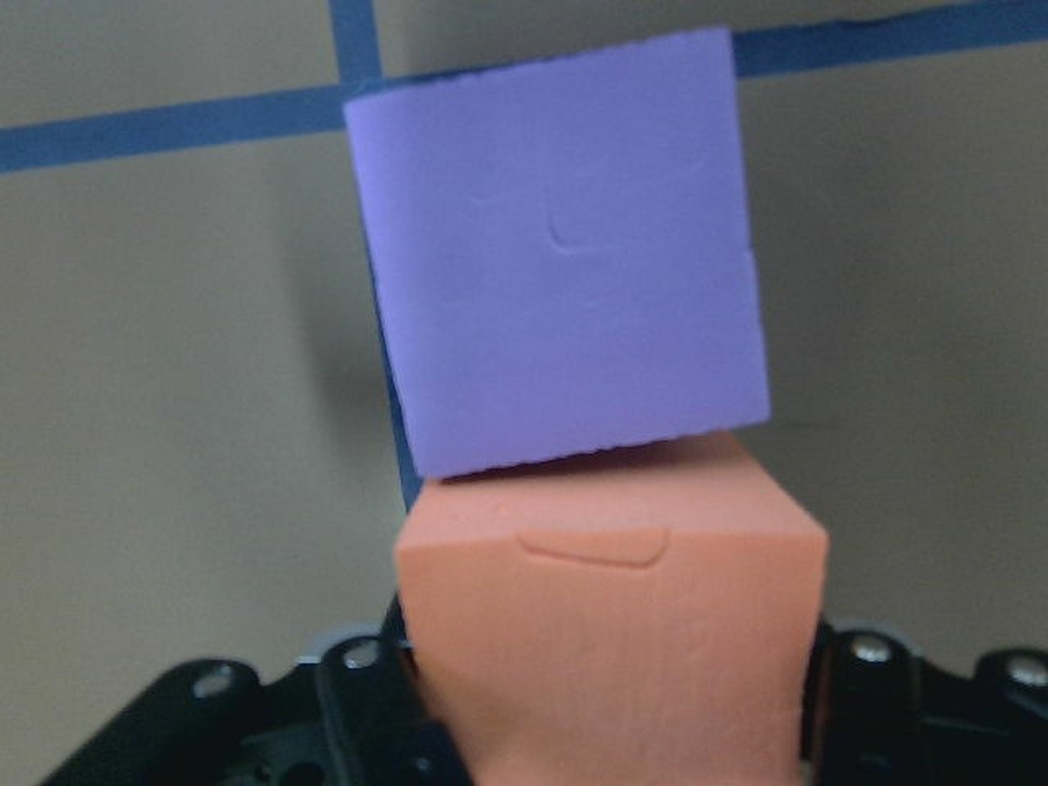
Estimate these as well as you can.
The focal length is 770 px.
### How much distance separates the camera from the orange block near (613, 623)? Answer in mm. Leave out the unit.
104

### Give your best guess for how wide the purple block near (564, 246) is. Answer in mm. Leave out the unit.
58

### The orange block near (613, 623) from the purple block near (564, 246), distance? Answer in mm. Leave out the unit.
55

